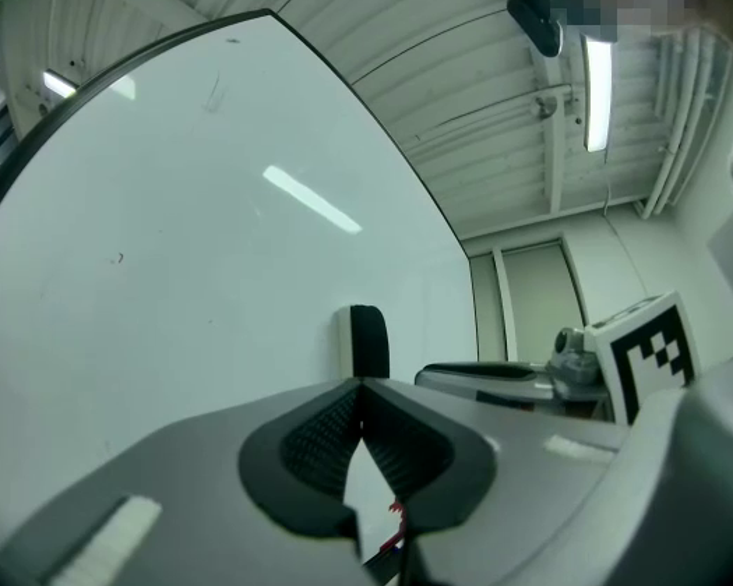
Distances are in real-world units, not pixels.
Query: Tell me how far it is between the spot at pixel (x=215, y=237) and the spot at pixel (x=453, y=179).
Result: approximately 2.050 meters
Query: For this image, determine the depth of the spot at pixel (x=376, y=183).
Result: approximately 0.341 meters
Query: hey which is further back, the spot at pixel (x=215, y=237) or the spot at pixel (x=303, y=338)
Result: the spot at pixel (x=303, y=338)
